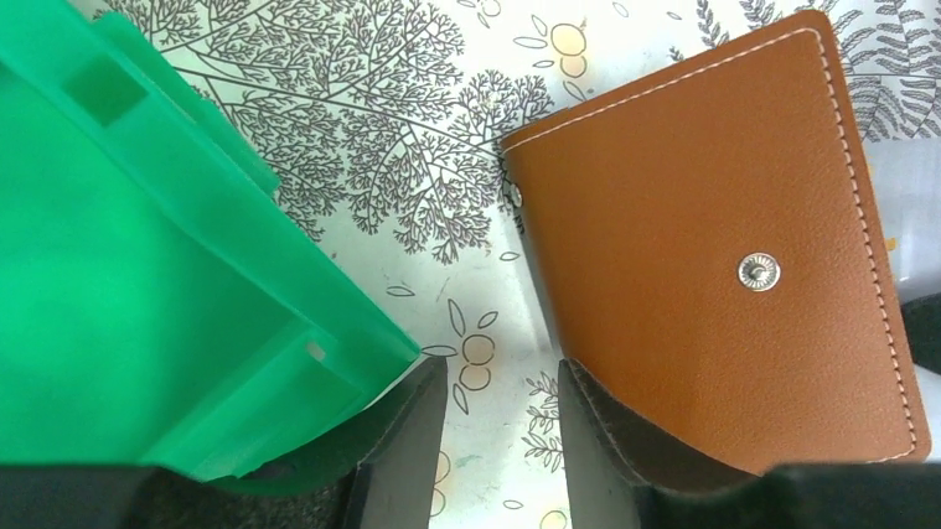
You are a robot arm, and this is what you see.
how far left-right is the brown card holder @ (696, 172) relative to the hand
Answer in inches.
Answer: 1.9 inches to the right
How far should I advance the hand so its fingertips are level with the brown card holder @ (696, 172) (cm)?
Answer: 2.7 centimeters
